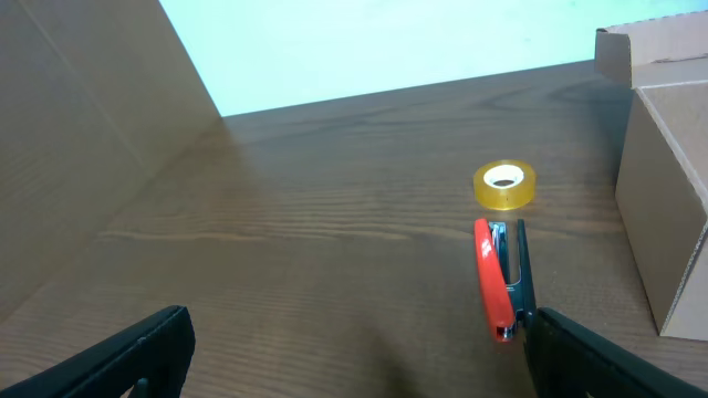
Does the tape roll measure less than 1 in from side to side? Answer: No.
